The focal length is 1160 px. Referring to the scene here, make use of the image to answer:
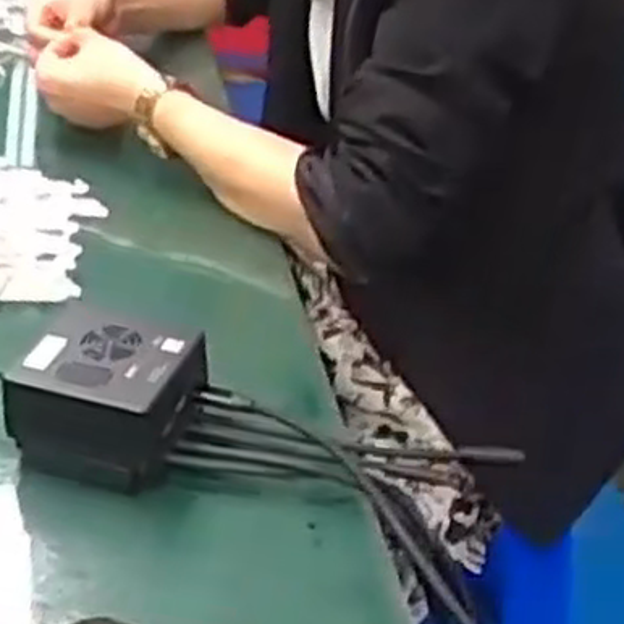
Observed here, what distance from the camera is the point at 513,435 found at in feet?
3.560

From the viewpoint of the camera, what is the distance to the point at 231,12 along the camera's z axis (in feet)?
3.700

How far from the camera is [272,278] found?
80.5 centimetres

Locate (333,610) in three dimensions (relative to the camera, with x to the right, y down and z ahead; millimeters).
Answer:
(9, 124, 496)

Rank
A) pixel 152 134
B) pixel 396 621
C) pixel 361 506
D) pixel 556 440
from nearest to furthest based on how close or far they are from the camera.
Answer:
pixel 396 621 → pixel 361 506 → pixel 152 134 → pixel 556 440

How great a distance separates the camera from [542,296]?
1.000 m

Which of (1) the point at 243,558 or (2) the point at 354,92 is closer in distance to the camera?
(1) the point at 243,558

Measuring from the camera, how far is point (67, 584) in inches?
19.65

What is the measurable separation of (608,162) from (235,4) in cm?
41.9

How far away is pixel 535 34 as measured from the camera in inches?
29.97

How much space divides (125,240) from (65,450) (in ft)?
1.177

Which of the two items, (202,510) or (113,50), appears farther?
(113,50)

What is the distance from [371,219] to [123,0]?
386mm

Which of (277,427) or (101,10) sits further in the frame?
(101,10)

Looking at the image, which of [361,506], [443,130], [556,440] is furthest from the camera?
[556,440]

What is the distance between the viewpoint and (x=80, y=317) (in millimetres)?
580

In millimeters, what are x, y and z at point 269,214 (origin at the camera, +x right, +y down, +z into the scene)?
(-28, -64, 759)

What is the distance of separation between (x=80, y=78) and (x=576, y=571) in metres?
0.978

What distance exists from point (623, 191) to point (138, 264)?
0.398 m

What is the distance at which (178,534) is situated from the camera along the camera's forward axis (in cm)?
54.1

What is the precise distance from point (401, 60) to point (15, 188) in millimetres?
262

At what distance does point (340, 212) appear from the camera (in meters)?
0.725

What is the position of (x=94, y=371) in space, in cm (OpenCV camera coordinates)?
(-10.2, 2.8, 54.7)
